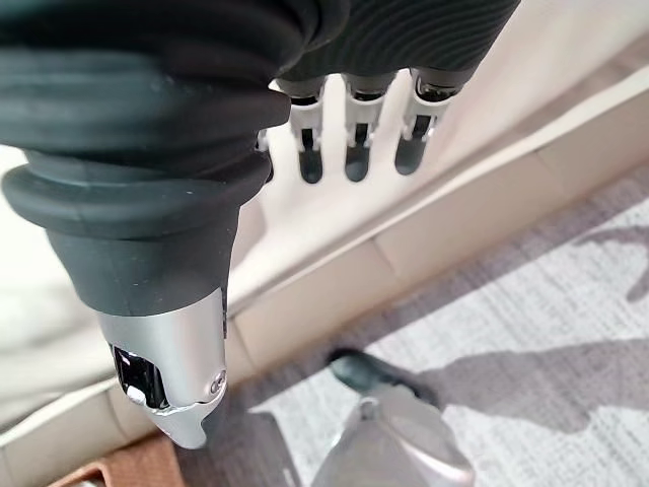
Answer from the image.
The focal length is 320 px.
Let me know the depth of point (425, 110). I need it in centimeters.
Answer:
I'd say 13.7 centimeters.
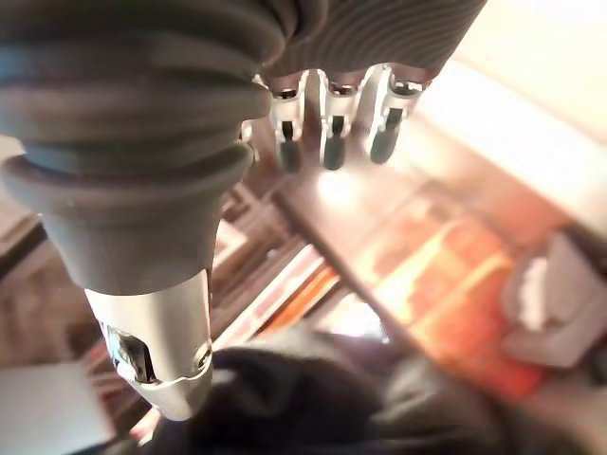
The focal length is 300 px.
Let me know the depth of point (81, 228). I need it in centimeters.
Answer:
I'd say 6.1 centimeters.
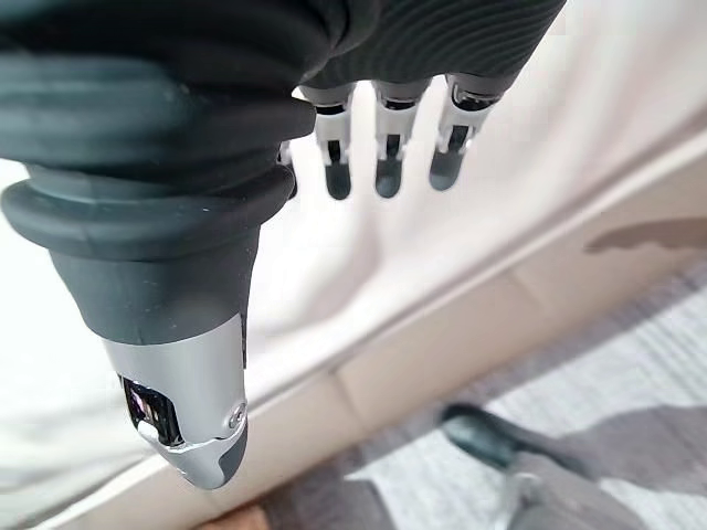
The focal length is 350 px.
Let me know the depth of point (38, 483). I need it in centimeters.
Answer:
I'd say 42.3 centimeters.
